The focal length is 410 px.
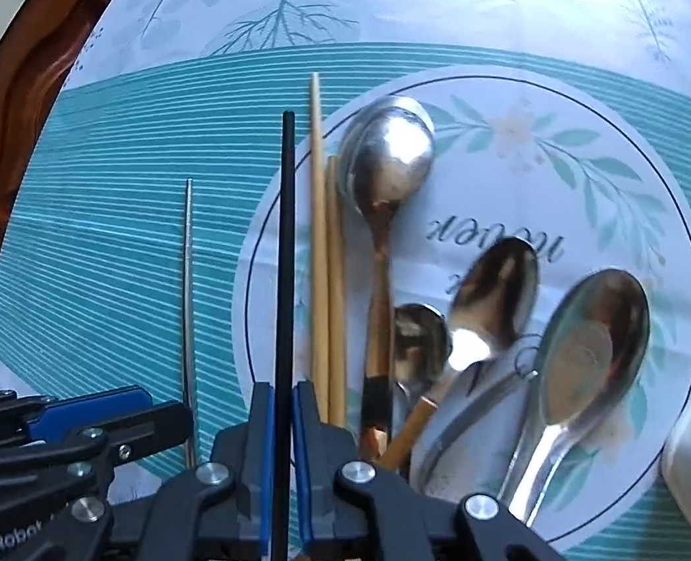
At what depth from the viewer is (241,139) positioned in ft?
0.612

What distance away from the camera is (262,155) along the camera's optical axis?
0.595ft

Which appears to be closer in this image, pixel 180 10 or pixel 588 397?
pixel 588 397

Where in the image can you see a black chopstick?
(284, 263)

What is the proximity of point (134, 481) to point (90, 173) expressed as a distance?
0.194m

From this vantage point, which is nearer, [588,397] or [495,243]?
[588,397]

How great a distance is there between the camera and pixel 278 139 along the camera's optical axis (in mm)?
180

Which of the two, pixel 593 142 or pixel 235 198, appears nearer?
pixel 593 142

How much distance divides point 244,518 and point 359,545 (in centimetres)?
2.3

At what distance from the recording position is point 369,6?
0.182 meters

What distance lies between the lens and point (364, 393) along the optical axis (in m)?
0.141

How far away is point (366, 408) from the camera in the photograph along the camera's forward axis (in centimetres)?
13.9

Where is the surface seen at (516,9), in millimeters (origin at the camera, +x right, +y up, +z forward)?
(94, 137, 159)

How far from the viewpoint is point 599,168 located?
137 mm

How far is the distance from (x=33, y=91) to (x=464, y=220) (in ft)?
1.492

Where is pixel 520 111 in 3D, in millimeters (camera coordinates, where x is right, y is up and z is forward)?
(77, 71, 151)

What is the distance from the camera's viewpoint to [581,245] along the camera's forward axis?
5.32 inches

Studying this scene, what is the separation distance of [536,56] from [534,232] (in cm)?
8.8

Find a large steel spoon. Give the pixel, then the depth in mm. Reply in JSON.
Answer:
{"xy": [386, 151], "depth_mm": 151}
